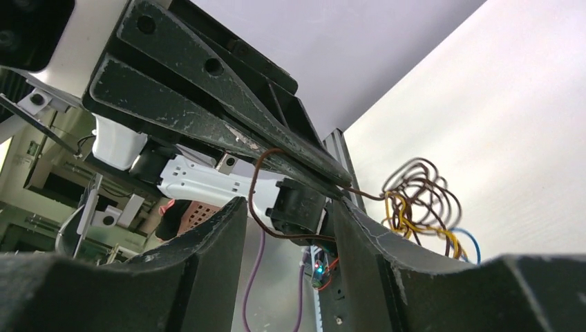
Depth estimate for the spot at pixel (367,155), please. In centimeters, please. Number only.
58.3

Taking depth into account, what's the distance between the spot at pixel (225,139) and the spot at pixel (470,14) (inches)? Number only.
25.9

